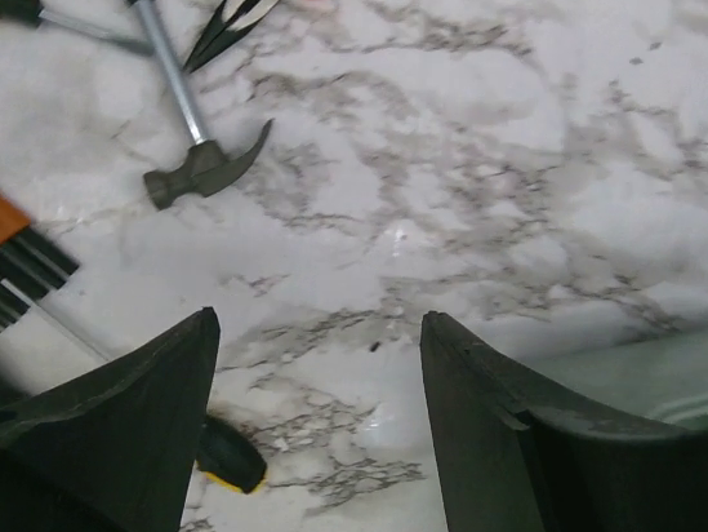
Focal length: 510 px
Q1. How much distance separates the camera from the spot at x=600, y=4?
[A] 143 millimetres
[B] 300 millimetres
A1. [B]

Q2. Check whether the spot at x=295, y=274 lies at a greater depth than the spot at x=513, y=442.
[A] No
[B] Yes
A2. [B]

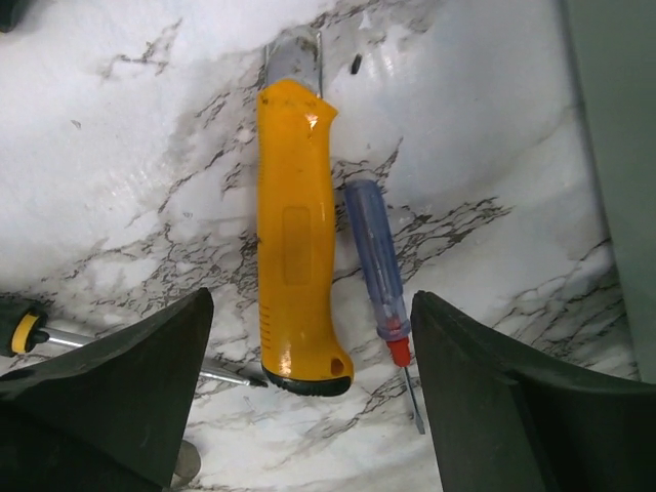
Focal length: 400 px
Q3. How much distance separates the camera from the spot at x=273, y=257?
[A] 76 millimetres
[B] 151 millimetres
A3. [B]

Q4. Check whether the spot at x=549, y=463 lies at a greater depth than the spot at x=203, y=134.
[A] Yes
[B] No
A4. [B]

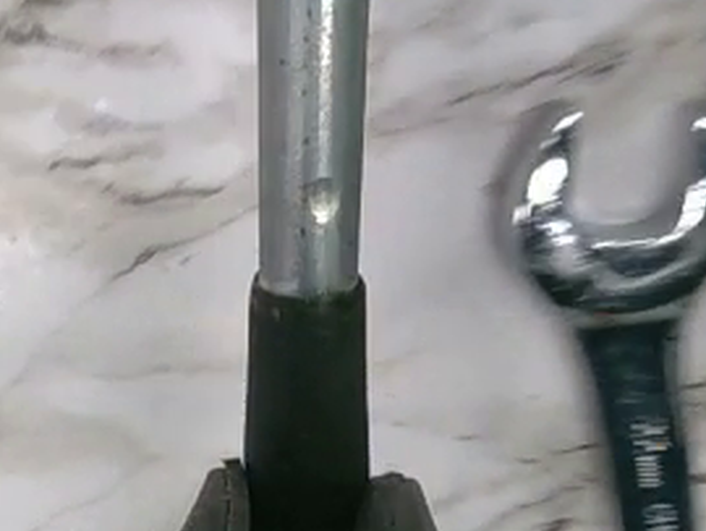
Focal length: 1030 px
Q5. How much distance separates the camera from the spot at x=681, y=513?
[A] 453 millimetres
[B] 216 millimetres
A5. [B]

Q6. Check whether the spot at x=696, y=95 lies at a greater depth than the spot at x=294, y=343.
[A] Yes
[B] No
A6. [A]

